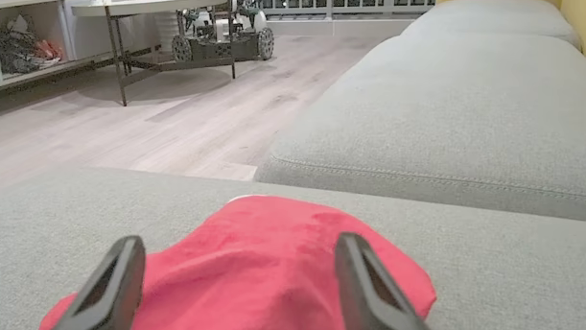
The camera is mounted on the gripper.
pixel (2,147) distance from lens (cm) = 177.7
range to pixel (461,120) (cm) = 73.7
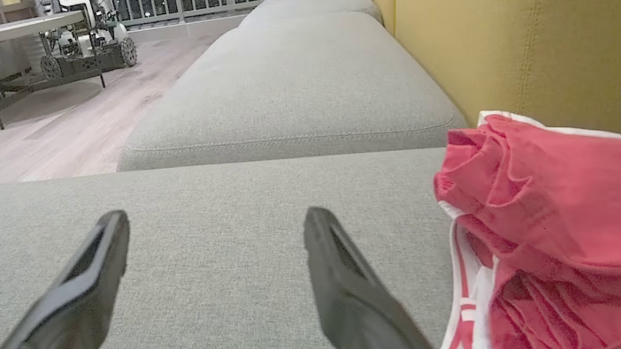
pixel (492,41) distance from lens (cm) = 66.2
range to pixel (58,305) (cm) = 7.0
